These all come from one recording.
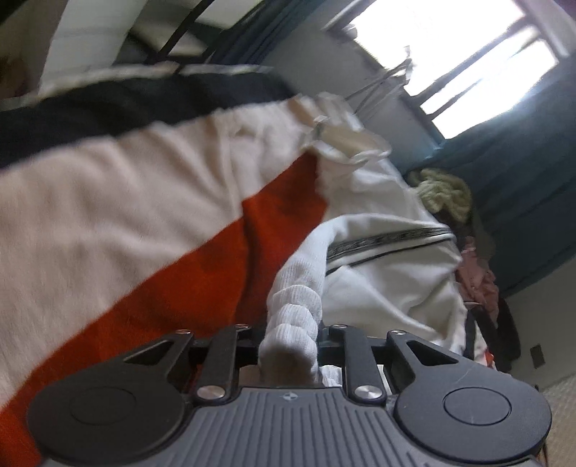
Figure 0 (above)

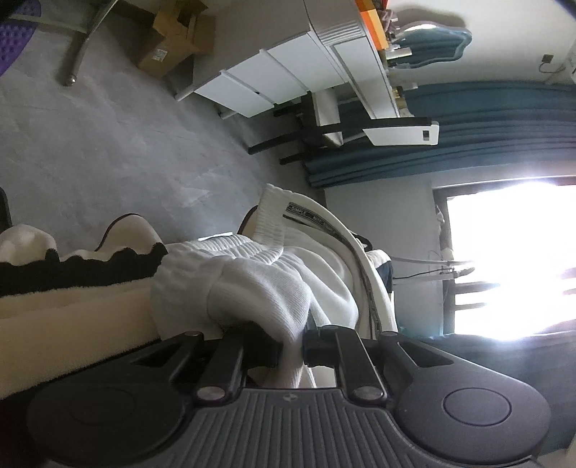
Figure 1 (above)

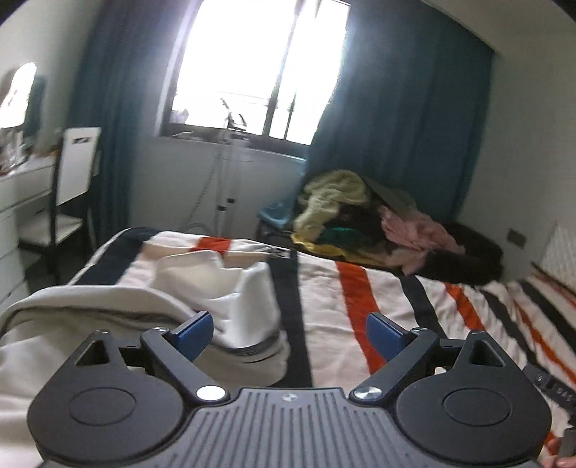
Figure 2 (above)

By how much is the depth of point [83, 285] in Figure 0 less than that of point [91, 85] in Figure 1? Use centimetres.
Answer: 46.4 centimeters.
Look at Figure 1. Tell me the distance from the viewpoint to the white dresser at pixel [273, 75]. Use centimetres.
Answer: Approximately 87.9 centimeters.
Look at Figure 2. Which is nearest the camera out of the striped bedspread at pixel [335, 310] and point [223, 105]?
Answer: The striped bedspread at pixel [335, 310].
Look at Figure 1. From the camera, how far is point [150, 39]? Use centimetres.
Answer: Approximately 71.2 centimeters.
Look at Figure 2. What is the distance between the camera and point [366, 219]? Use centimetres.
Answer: Approximately 147.0 centimeters.
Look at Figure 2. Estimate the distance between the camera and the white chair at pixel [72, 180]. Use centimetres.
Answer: Approximately 100.6 centimeters.
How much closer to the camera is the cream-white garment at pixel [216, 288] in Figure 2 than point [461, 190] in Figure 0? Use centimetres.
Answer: 84.7 centimeters.
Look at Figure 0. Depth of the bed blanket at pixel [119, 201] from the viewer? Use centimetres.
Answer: Approximately 17.4 centimeters.
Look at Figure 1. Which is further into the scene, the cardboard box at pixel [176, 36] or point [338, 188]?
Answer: Point [338, 188].
